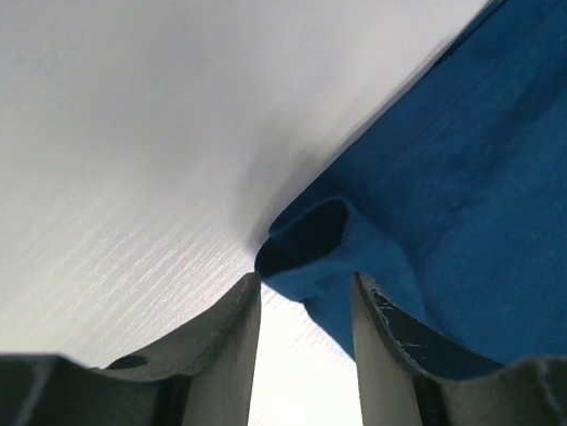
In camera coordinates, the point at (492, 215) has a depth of 9 inches.
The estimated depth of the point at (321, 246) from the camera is 8 inches.
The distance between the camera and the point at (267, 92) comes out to 7 inches.
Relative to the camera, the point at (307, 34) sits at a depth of 7 inches.
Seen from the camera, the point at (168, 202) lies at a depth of 7 inches.
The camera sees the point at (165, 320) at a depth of 8 inches.
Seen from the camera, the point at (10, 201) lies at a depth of 7 inches.
